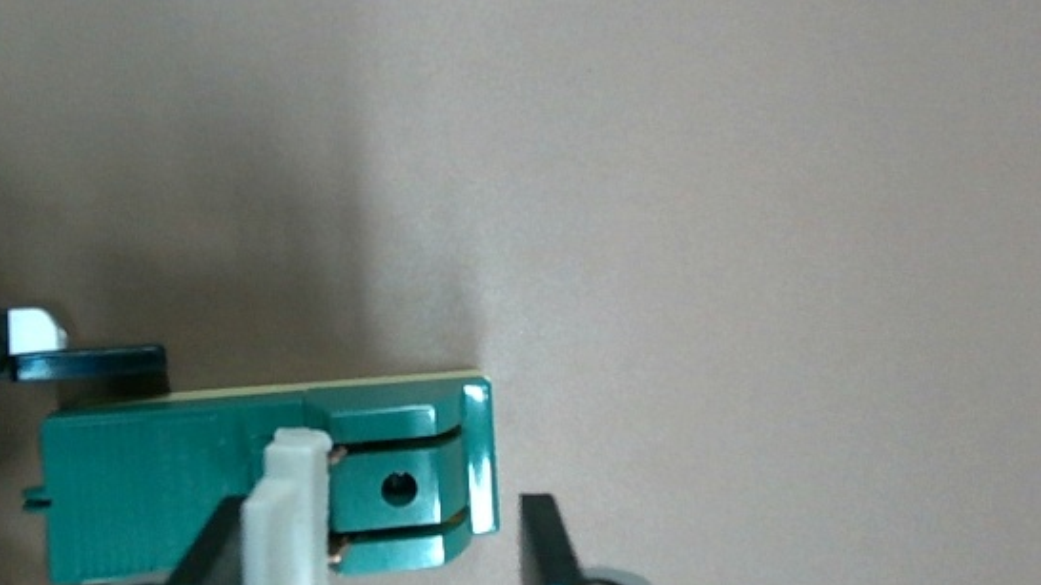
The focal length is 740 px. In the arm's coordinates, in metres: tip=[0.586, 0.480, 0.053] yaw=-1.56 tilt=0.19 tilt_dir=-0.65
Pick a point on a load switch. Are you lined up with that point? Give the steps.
Load switch: at (201, 483)
Spot straight below the gripper: (382, 520)
Gap right in the image ≈ -0.047 m
Gap up in the image ≈ 0.008 m
Image right, in the arm's axes = (cos(yaw), sin(yaw)) = (cos(-1.56), sin(-1.56)) = (0.011, -1.000)
Image up, in the arm's axes = (-sin(yaw), cos(yaw)) = (1.000, 0.011)
Move = gap right × image right + gap up × image up = -0.047 × (0.011, -1.000) + 0.008 × (1.000, 0.011) = (0.007, 0.047) m
Target = tip + move = (0.586, 0.480) + (0.007, 0.047) = (0.593, 0.527) m
Length of the move = √(0.007² + 0.047²) = 0.048 m
Lined up (within 0.02 m)? 0.048 ≥ 0.02, so no
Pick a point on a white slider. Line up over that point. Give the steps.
White slider: at (290, 549)
Spot straight below the gripper: (382, 520)
Gap right in the image ≈ -0.020 m
Gap up in the image ≈ 0.005 m (measured in the arm's xy plane; from this camera angle, the point appears below the landing spot)
Image right, in the arm's axes = (cos(yaw), sin(yaw)) = (cos(-1.56), sin(-1.56)) = (0.011, -1.000)
Image up, in the arm's axes = (-sin(yaw), cos(yaw)) = (1.000, 0.011)
Move = gap right × image right + gap up × image up = -0.020 × (0.011, -1.000) + 0.005 × (1.000, 0.011) = (0.005, 0.020) m
Target = tip + move = (0.586, 0.480) + (0.005, 0.020) = (0.591, 0.500) m
Length of the move = √(0.005² + 0.020²) = 0.021 m
Lined up already (within 0.02 m)? 0.021 ≥ 0.02, so no
